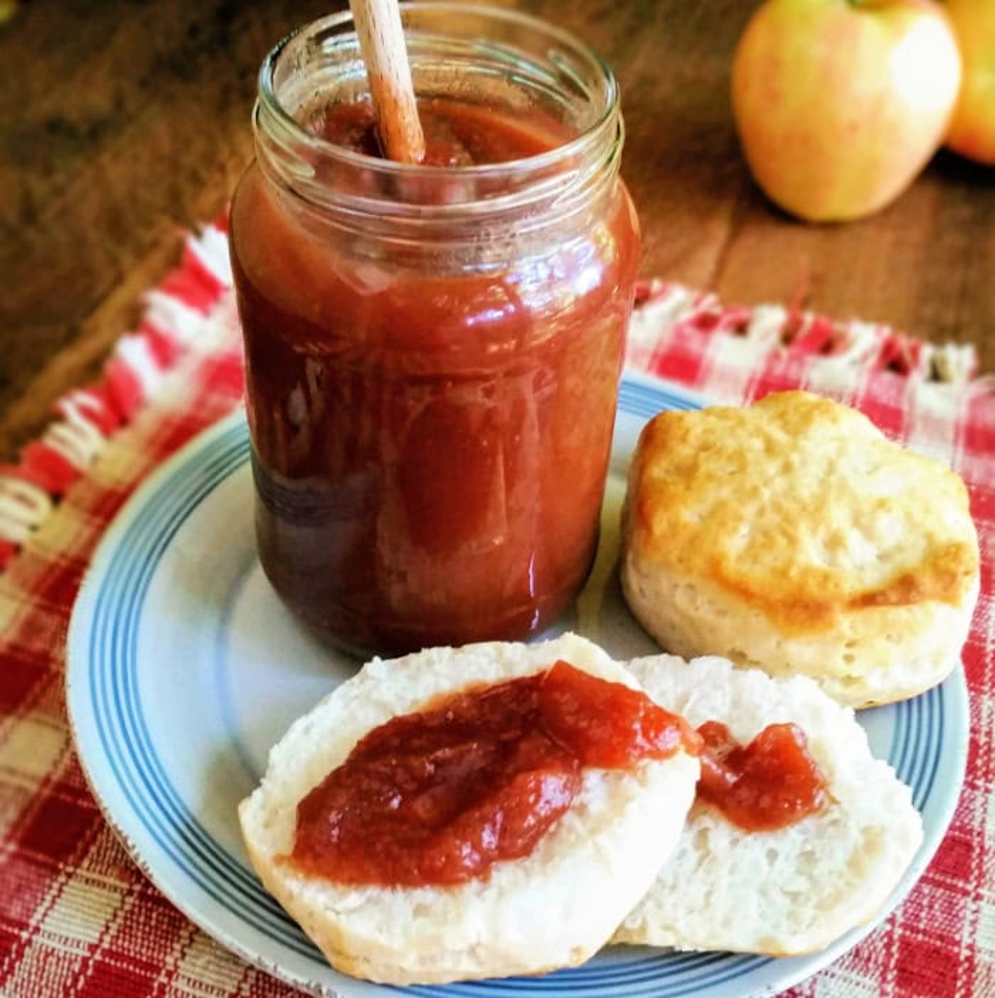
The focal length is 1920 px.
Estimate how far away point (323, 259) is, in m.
0.29
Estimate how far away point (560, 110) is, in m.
0.33
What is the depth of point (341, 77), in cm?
32.5
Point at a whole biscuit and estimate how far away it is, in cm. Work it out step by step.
Position in the image: (800, 548)
Edge pixels: (630, 482), (971, 613)
Span in the image = √((971 − 630)² + (613 − 482)²) = 365 px
Actual span ≈ 6.3 cm
Depth = focal length × actual span / span in the image = 1920 × 6.3 / 365 = 33.1 cm
